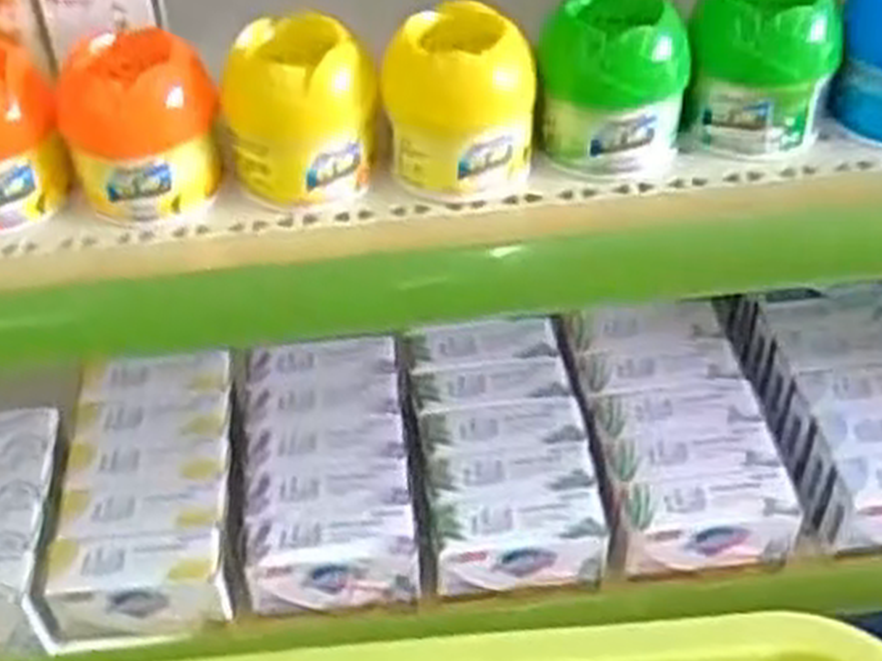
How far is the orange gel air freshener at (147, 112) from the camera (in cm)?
53.5
